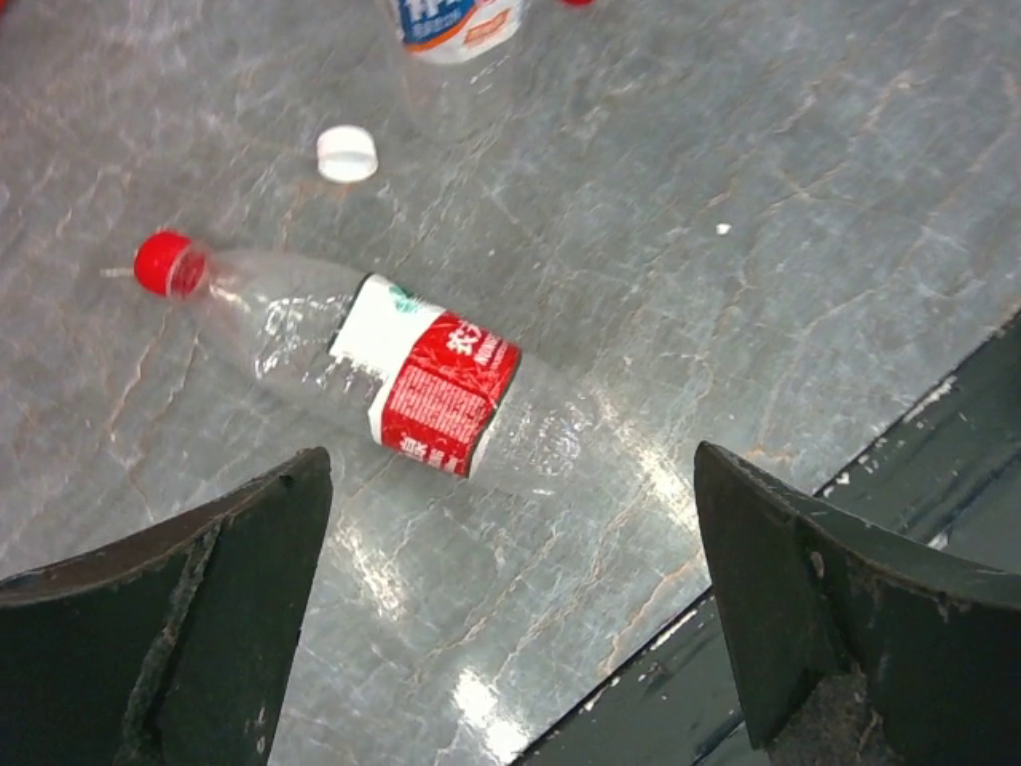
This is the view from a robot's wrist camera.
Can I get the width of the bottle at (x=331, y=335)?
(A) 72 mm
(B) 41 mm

(A) 72 mm

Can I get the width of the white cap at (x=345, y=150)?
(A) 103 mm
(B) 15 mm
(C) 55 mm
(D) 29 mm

(D) 29 mm

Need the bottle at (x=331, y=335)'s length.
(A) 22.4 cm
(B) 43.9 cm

(A) 22.4 cm

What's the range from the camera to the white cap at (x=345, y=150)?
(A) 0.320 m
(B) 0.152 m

(A) 0.320 m

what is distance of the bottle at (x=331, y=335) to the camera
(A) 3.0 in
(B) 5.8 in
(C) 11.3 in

(C) 11.3 in

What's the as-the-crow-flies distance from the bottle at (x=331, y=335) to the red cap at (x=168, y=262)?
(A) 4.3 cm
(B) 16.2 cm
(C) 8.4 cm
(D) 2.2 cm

(C) 8.4 cm

